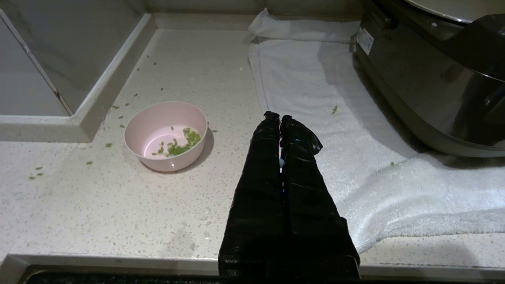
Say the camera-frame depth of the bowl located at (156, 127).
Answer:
41.9 centimetres
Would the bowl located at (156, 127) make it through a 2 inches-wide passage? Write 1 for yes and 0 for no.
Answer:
0
